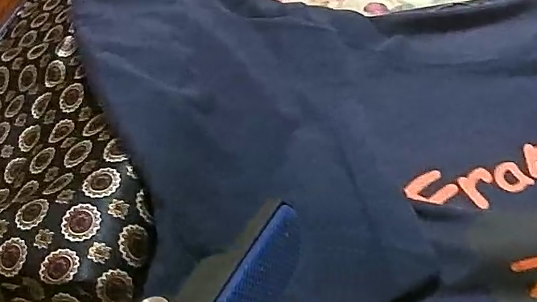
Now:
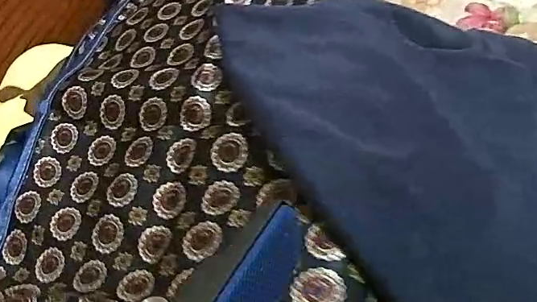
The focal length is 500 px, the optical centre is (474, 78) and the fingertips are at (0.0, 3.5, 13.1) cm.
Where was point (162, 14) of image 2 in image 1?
[46, 6]
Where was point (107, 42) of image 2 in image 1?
[6, 32]
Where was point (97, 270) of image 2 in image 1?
out of view
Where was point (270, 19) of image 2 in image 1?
out of view
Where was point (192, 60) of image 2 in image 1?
[60, 36]
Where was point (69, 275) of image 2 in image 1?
out of view
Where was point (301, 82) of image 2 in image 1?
[127, 41]
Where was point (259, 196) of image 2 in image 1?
[85, 128]
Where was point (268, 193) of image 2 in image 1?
[90, 126]
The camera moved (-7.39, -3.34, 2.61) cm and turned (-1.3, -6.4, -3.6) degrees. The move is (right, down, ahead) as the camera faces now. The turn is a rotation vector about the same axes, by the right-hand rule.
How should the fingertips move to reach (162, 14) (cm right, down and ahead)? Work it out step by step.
Same point in image 1: (46, 6)
Lens distortion: too large to triangulate
Depth by eye ≈ 23.2 cm
Right of the camera ≈ -17.0 cm
Down from the camera ≈ -3.5 cm
From the fingertips = (right, down, depth) - fingertips = (-17.0, -3.5, 23.2) - (0.0, 3.5, 13.1) = (-17.0, -7.0, 10.1) cm
Would closing now pinch that exact spot? no
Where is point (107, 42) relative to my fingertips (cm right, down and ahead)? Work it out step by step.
Same point in image 1: (6, 32)
Lens distortion: too large to triangulate
Depth by eye ≈ 22.0 cm
Right of the camera ≈ -20.2 cm
Down from the camera ≈ -2.0 cm
From the fingertips = (right, down, depth) - fingertips = (-20.2, -2.0, 22.0) - (0.0, 3.5, 13.1) = (-20.2, -5.5, 8.9) cm
Would closing now pinch that exact spot? no
